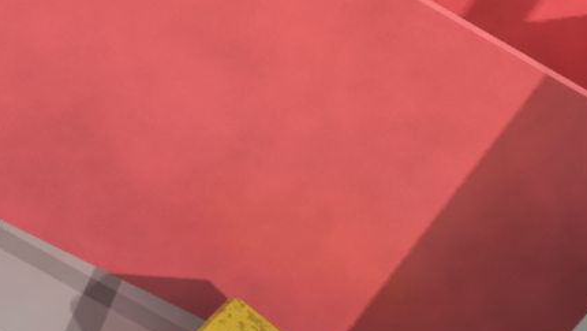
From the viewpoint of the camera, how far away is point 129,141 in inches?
17.45

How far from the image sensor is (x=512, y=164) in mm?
445

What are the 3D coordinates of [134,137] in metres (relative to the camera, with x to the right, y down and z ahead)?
(-0.063, -0.011, 0.442)

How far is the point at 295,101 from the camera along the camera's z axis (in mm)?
433

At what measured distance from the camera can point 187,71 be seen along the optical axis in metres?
0.43

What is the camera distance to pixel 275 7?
41.4 centimetres

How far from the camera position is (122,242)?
467 mm

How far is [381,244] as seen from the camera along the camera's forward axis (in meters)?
0.46

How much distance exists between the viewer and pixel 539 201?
453mm

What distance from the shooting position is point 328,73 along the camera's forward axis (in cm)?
42.7

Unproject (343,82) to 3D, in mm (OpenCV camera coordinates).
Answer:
(19, -32, 429)
